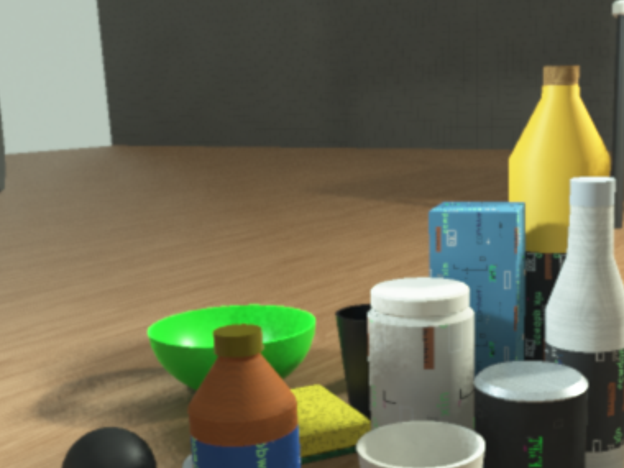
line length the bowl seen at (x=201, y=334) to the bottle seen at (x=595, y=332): 507 millimetres
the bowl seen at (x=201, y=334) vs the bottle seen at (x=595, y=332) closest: The bottle
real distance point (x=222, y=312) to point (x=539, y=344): 380 millimetres
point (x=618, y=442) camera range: 605 millimetres
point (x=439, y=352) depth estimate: 624 millimetres
